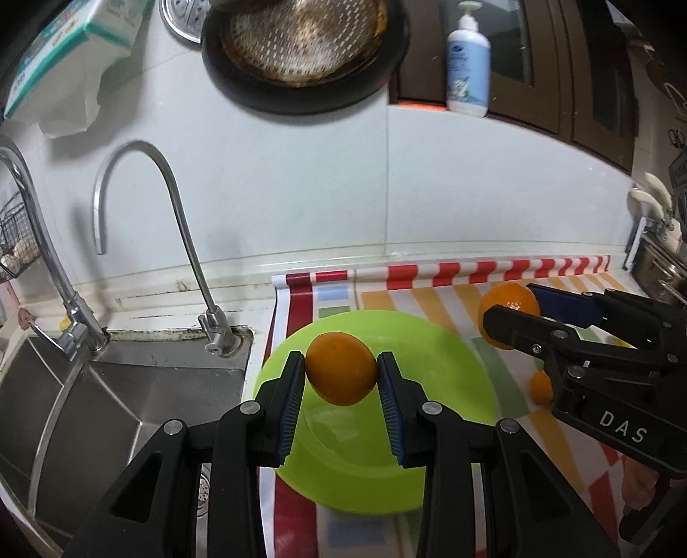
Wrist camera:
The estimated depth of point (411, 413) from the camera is 7.7 centimetres.
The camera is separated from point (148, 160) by 24.5 centimetres.
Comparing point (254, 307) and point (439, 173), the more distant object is point (254, 307).
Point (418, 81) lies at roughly 27.5 centimetres from the camera.
